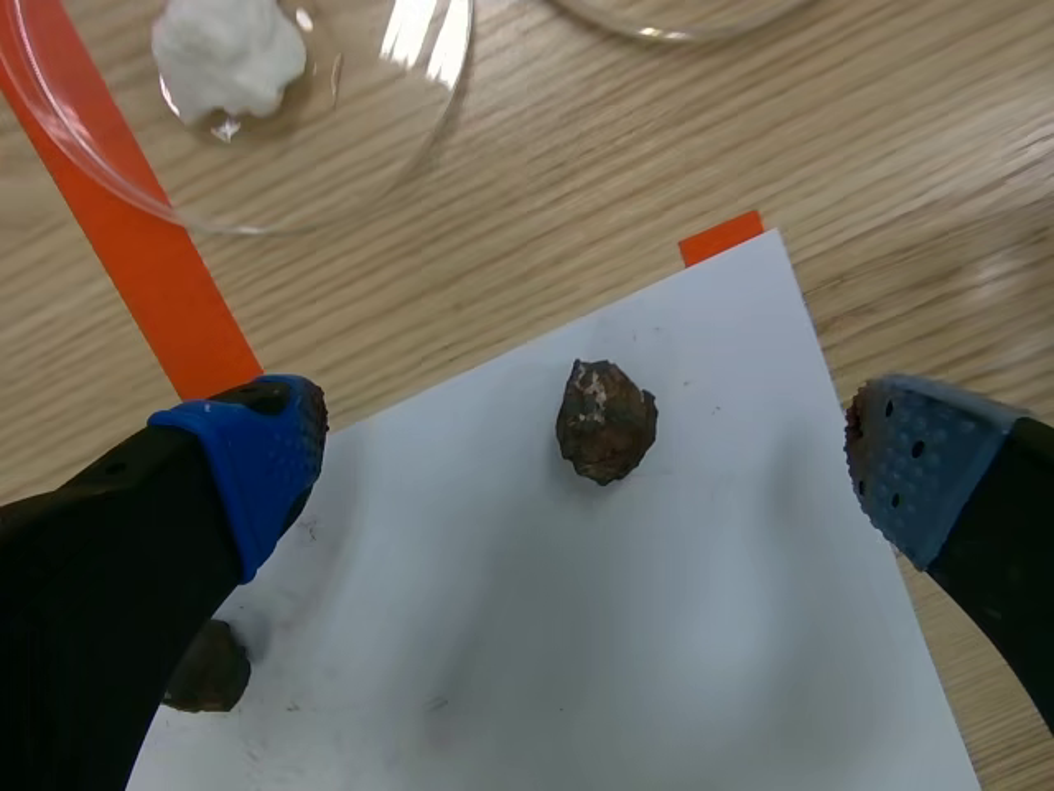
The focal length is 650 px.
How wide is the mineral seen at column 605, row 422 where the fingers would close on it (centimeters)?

2.2

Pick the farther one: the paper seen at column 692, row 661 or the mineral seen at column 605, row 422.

paper

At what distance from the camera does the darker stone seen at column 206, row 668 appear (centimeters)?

14.7

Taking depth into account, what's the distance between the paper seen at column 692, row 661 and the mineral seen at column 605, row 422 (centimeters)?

7.5

